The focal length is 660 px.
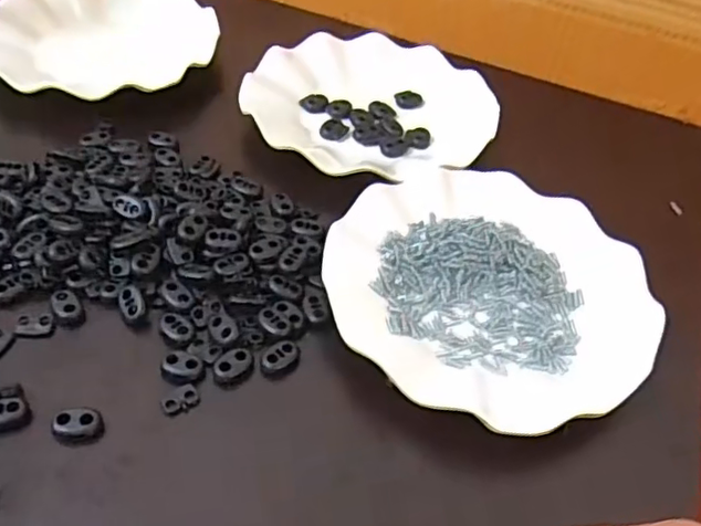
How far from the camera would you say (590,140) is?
0.589m

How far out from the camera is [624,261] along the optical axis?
0.393m

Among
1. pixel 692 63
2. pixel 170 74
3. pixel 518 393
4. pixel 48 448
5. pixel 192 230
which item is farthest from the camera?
pixel 692 63

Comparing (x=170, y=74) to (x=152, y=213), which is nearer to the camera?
(x=152, y=213)

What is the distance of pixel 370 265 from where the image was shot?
38.2 cm

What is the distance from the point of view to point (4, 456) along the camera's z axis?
292 mm

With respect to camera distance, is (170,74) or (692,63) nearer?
(170,74)

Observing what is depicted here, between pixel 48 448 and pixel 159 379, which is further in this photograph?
pixel 159 379

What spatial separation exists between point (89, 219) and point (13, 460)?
14.1cm

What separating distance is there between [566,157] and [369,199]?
253 mm

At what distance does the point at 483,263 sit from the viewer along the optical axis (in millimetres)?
391

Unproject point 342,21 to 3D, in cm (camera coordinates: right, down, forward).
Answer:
(-0.8, -23.2, 63.0)

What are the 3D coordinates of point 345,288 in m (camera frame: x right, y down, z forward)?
(-0.003, 0.014, 0.359)

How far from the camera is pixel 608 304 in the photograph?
0.378m

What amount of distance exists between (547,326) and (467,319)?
0.046 m

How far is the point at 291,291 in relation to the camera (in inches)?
14.54

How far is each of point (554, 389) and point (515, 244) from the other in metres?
0.102

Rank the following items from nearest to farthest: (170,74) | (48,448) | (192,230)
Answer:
(48,448)
(192,230)
(170,74)

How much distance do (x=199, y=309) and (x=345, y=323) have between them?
0.261 ft

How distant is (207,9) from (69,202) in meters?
0.259

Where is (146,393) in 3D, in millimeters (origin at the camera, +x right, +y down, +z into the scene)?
(-101, 65, 324)

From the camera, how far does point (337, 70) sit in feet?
1.772

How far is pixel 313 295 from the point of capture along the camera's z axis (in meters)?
0.370
